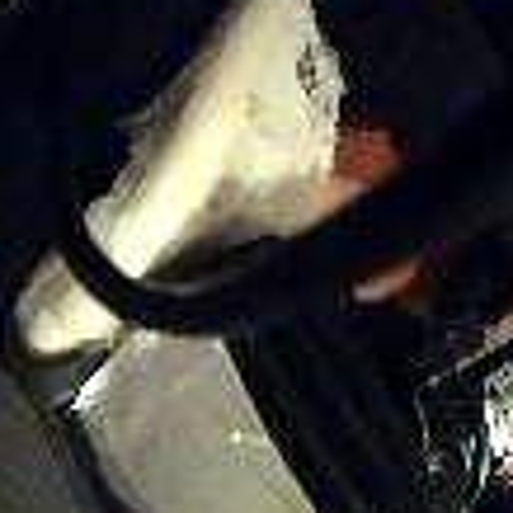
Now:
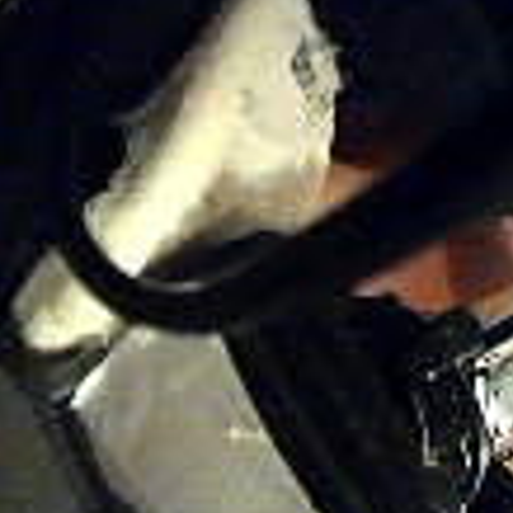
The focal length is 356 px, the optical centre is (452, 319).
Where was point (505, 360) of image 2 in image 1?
out of view
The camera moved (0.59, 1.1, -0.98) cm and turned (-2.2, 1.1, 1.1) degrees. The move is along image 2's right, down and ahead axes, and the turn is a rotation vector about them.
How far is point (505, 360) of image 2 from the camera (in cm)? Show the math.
In image 1: out of view, so can't triangulate
Depth ≈ 53.3 cm
